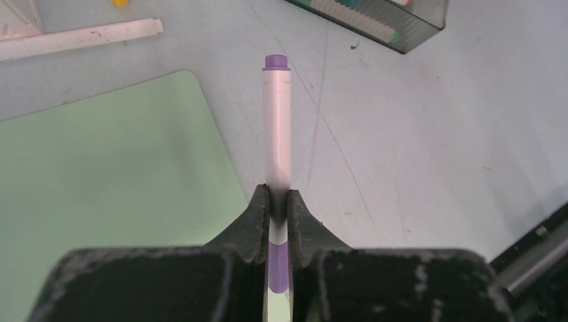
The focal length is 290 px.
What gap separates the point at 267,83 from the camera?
12.9cm

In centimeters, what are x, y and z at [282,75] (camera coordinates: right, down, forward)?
(-0.1, -3.8, 12.7)

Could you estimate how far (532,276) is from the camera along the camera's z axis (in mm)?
290

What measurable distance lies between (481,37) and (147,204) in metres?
0.385

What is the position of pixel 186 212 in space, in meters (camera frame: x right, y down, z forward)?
(-0.075, 0.039, 0.219)

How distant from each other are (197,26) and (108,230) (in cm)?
17.6

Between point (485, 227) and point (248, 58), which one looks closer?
point (248, 58)

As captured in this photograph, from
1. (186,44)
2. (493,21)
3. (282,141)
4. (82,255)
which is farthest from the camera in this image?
(493,21)

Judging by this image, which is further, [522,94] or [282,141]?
[522,94]

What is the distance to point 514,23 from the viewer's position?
0.341 meters

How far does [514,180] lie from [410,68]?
0.542ft

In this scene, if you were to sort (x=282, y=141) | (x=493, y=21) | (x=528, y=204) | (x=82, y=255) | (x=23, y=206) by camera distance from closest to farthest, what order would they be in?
1. (x=82, y=255)
2. (x=282, y=141)
3. (x=23, y=206)
4. (x=528, y=204)
5. (x=493, y=21)

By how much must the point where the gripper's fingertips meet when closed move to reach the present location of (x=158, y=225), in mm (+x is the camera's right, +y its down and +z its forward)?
(-93, 29, 63)

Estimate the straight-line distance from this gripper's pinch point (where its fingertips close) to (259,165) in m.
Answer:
0.094

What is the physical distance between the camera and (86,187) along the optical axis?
0.671ft

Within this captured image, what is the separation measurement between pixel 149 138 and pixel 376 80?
0.211m

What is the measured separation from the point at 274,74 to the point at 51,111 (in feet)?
0.601

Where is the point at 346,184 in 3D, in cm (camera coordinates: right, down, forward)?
(5.4, 2.0, 25.7)

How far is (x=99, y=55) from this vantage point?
0.221 m

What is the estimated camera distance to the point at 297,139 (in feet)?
0.824

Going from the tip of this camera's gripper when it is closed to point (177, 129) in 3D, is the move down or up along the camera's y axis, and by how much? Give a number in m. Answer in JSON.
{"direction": "up", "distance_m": 0.043}

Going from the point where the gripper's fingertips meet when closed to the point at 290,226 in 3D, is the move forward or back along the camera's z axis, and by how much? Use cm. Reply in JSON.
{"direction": "back", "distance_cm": 5.4}

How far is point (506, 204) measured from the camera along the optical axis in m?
0.299

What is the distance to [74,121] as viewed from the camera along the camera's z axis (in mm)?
209

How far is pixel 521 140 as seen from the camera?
0.317 m

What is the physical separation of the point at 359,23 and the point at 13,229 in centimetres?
31.7

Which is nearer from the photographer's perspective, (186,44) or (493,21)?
(186,44)
